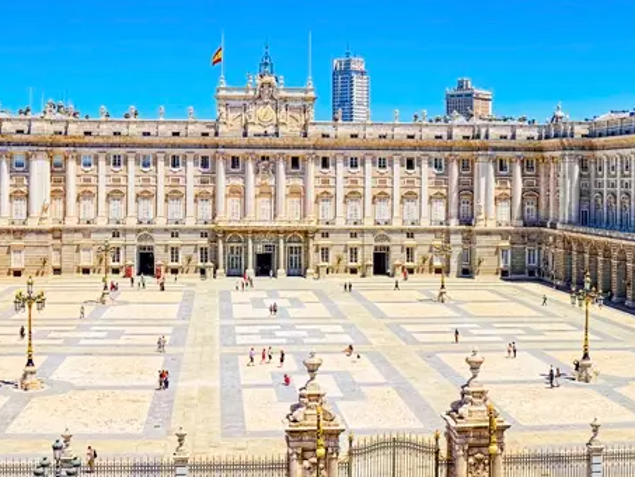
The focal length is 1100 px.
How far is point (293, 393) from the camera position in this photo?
155ft

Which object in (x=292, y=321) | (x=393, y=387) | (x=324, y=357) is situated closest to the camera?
(x=393, y=387)

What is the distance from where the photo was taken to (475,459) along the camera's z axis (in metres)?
27.8

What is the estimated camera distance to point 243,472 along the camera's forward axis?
28.4 m

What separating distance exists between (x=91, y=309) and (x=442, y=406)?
4065 centimetres

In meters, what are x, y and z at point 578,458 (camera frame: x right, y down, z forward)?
(6.85, 5.76, 28.72)

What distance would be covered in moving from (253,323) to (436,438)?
43200 millimetres

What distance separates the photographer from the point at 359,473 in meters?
30.3

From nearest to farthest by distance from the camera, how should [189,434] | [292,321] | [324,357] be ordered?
1. [189,434]
2. [324,357]
3. [292,321]

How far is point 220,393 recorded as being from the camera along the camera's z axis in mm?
47181

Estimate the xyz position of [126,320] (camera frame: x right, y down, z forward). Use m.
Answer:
(-12.54, 5.41, 72.30)

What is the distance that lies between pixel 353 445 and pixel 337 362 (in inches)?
1001

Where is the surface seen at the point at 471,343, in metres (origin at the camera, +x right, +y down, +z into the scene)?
(8.81, 5.97, 62.53)

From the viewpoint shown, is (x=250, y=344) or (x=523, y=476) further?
(x=250, y=344)

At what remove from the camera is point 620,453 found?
94.0 ft

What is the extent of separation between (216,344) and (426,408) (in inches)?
808

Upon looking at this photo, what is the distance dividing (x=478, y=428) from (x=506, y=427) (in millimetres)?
703

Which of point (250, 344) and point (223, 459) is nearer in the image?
point (223, 459)

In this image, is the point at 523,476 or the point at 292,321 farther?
the point at 292,321

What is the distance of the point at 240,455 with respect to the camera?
35132 mm

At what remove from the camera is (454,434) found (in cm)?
2777

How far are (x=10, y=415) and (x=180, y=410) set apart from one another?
21.3ft

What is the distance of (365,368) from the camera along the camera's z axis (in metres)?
53.2
